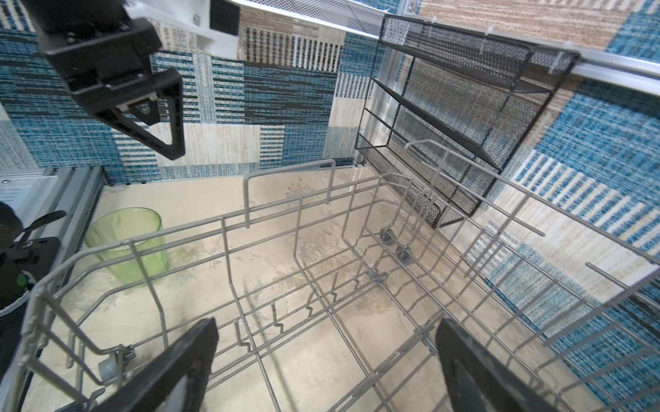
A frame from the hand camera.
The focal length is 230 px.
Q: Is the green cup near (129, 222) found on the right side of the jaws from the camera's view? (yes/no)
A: No.
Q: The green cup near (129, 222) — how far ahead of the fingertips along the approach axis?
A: Roughly 25.1 centimeters.
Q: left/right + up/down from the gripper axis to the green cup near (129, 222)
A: Left 30.3 centimeters and down 9.9 centimeters.
